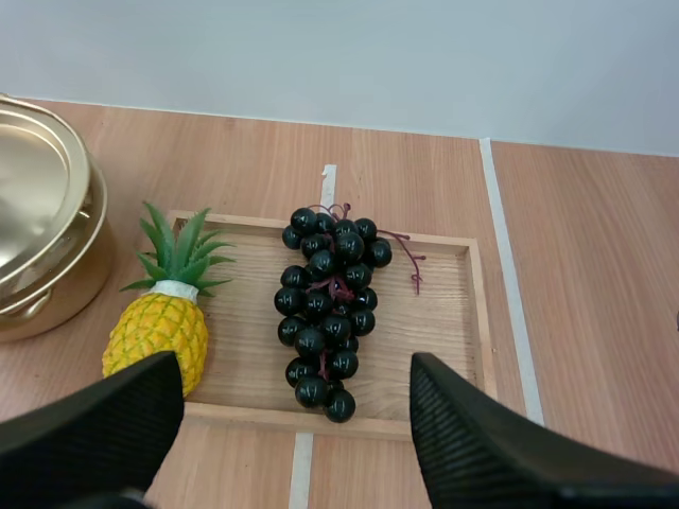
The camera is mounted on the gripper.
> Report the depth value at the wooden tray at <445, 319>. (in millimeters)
approx. 325 mm
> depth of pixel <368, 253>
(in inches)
approx. 12.2 in
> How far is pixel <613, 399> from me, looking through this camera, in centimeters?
approx. 30.7 cm
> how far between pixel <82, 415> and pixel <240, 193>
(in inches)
approx. 13.0 in
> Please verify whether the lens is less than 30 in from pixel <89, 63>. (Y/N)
Y
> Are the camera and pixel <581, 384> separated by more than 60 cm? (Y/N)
N
